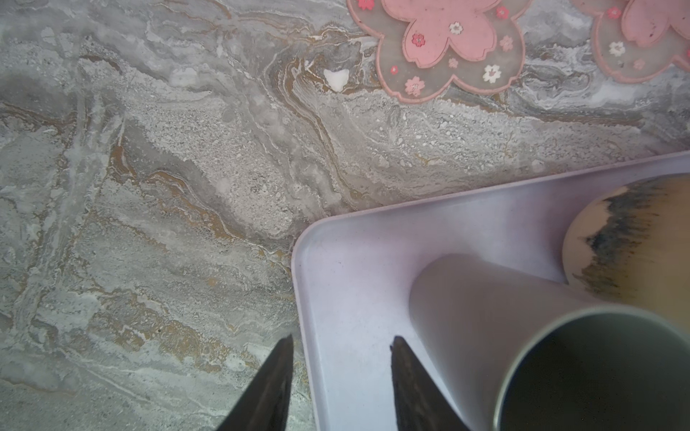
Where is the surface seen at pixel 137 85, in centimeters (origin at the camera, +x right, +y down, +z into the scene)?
(-17.5, -10.0, 20.6)

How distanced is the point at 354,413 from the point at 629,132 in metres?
0.31

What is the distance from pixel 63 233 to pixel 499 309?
32.2 centimetres

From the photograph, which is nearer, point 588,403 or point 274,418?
point 274,418

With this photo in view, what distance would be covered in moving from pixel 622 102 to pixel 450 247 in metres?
0.18

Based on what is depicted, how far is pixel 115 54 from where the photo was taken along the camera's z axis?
8.15 inches

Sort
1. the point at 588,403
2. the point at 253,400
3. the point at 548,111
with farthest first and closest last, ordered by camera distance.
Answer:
the point at 548,111, the point at 588,403, the point at 253,400

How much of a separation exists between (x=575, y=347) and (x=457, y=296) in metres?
0.07

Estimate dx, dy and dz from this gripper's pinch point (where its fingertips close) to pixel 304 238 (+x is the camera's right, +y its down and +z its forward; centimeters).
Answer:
(-2.8, -3.1, 9.3)

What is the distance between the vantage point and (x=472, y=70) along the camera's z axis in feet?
0.65

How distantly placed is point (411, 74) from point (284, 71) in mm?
106

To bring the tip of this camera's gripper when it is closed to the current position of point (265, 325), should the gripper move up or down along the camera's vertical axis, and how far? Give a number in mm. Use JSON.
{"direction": "down", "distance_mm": 38}

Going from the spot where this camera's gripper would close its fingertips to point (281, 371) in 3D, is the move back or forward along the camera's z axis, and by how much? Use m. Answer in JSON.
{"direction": "back", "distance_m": 0.017}

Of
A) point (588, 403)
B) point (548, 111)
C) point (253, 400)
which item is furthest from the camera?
point (548, 111)

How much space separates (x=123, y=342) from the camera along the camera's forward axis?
0.20 m

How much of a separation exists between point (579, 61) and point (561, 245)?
0.14 meters

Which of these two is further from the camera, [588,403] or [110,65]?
[110,65]

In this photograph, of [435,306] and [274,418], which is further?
[435,306]

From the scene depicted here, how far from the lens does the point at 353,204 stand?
7.90 inches

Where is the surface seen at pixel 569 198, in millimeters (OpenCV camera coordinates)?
(181, -9, 193)

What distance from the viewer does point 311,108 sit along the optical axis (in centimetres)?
20.2

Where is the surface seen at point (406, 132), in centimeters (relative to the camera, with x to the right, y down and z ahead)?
(5.3, -6.1, 20.0)

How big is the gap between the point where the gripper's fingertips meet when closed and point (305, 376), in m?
0.13

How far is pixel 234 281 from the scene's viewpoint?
0.20 meters

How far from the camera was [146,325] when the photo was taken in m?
0.20

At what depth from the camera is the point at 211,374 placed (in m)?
0.20

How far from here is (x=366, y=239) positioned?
0.20 meters
